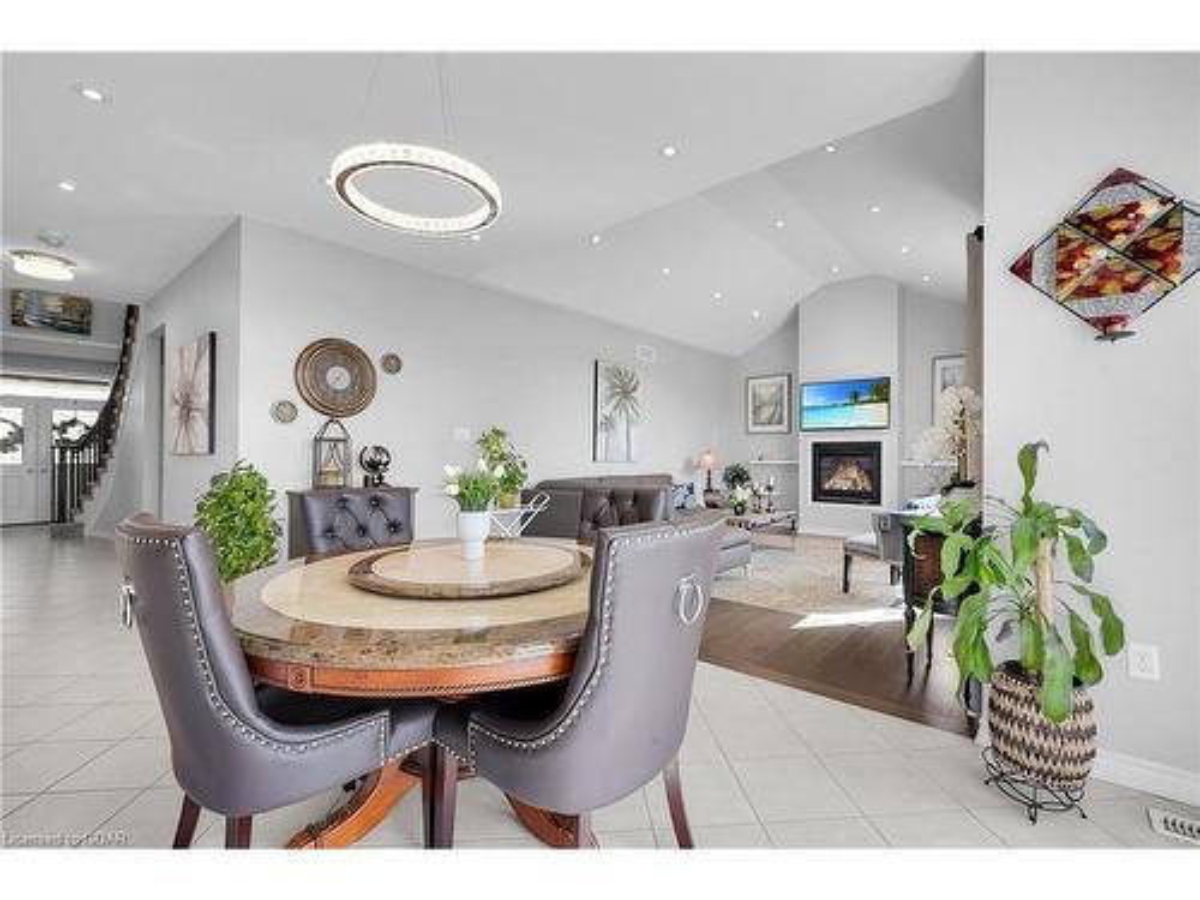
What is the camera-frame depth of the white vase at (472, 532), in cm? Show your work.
Edges: (474, 511), (474, 560)
Real size parallel to the image plane ~ 17.4 cm
Apparent size = 560 - 511 = 49 px
Focal length ~ 540 px
Distance from the camera = focal length * real size / apparent size = 540 * 17.4 / 49 = 191.8 cm
